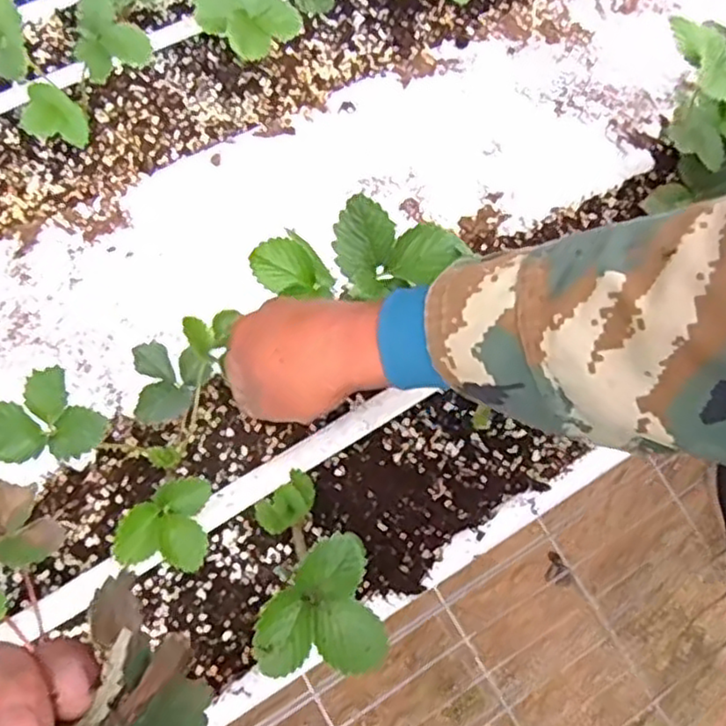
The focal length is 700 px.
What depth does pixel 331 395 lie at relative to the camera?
401 mm

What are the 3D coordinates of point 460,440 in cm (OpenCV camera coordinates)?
(7.1, 5.7, 51.0)

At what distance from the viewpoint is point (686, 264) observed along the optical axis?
0.970ft

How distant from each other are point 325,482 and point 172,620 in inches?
5.28

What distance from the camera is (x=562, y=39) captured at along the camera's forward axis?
2.400ft

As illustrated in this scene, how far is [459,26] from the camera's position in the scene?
0.73 meters

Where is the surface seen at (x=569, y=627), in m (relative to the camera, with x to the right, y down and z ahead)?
(0.194, 0.248, 0.657)

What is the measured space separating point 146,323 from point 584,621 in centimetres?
48.5

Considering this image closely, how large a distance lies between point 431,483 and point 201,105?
43.6 centimetres

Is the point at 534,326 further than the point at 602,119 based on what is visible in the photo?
No

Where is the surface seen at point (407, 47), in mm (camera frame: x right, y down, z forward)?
(46, -325, 720)

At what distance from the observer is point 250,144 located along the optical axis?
0.67 m

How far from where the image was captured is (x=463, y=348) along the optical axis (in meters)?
0.35

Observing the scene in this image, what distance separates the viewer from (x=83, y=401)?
560mm

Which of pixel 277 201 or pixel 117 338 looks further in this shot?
pixel 277 201

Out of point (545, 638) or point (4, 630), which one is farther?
point (545, 638)

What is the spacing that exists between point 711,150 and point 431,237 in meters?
0.28

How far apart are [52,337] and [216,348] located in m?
0.19

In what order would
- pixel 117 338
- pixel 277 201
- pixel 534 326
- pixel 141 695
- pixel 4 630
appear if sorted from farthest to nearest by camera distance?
pixel 277 201 > pixel 117 338 > pixel 4 630 > pixel 534 326 > pixel 141 695

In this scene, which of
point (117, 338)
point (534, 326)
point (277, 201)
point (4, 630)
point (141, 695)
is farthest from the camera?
point (277, 201)

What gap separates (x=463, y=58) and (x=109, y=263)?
0.41 meters

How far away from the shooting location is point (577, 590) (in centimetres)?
66.4

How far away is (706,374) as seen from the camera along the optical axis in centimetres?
30.5
